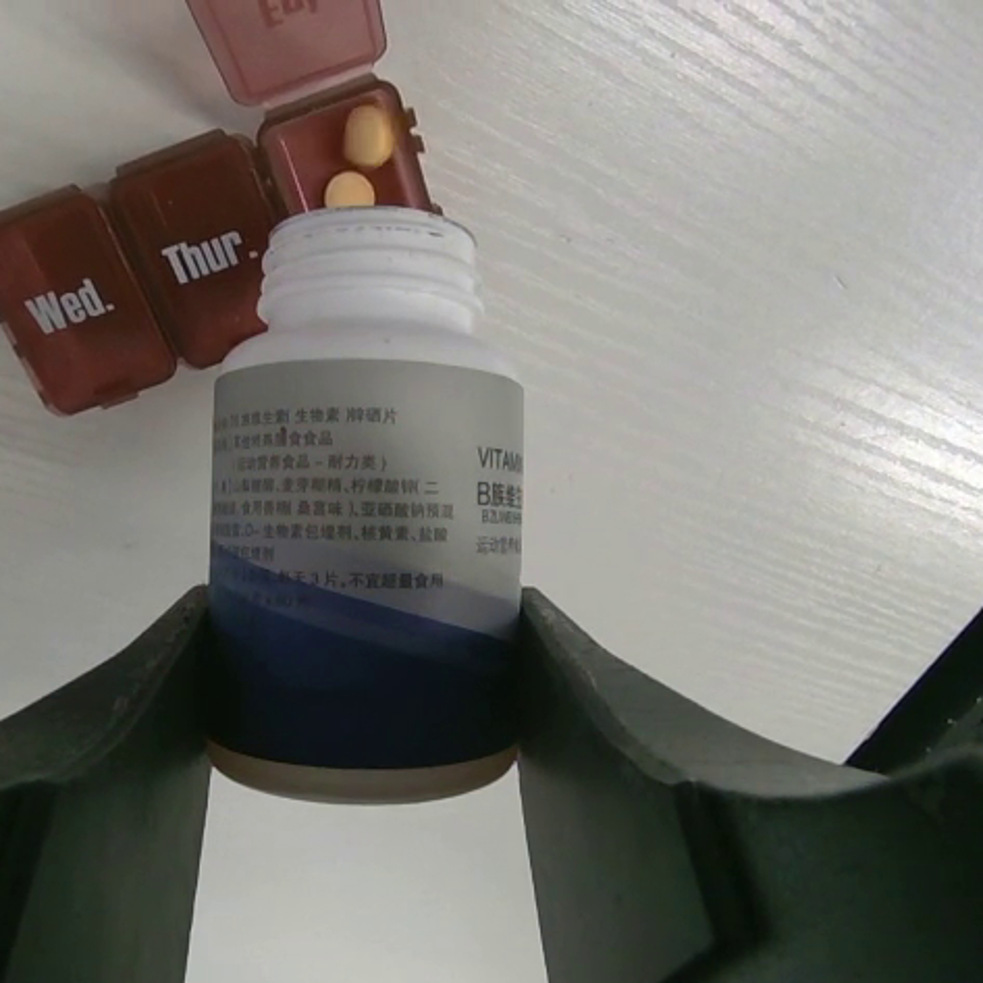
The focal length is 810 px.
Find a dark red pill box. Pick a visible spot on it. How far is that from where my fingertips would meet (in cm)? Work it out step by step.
Where the fingertips would meet: pixel (371, 602), depth ≈ 14.9 cm
Dark red pill box: pixel (196, 206), depth ≈ 14.8 cm
Ahead = object depth − fingertip depth = 14.8 − 14.9 = -0.1 cm
Right of the fingertips ≈ -3.2 cm
Down from the fingertips ≈ -7.2 cm
Straight-line distance = √(ahead² + right² + down²) = √((-0.1)² + (-3.2)² + (-7.2)²) = 7.9 cm
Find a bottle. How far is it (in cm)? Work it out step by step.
Position in the image: (366, 420)
Opposite edges: (360, 801), (374, 209)
Size in pixels = √((374 − 360)² + (801 − 209)²) = 592 px
Real size ≈ 8.4 cm
Distance from the camera = focal length × real size ÷ size in pixels = 810 × 8.4 ÷ 592 = 11.5 cm
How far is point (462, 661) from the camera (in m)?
0.11
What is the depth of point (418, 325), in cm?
11.8
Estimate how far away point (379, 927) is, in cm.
27.8
